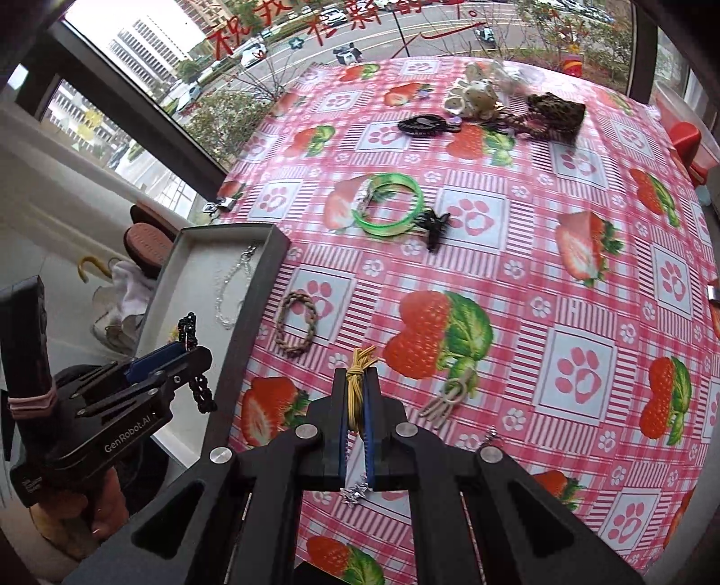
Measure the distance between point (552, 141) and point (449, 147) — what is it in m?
0.144

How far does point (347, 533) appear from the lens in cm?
18.8

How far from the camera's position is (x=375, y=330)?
0.796ft

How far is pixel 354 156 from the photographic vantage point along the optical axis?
0.327m

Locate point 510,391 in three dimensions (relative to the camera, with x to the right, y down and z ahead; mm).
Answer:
(124, 66, 185)

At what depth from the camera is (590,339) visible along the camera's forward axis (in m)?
0.168

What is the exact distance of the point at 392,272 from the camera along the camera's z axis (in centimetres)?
25.4

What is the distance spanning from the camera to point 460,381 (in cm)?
19.6

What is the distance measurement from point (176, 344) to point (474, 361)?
0.796 feet

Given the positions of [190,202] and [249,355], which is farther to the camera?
[190,202]

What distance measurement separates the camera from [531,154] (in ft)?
0.784

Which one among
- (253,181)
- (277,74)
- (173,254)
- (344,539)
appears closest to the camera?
(344,539)

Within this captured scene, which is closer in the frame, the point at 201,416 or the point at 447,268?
the point at 447,268

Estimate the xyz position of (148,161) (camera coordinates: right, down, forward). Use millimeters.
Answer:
(-2718, -1947, 2551)

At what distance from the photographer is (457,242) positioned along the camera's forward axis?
0.240 m

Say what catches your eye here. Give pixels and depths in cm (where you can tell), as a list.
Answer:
- yellow hair tie (358, 383)
- tablecloth (585, 288): 18.0 cm

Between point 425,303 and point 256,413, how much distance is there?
19.9 centimetres

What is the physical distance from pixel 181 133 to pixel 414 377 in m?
0.868
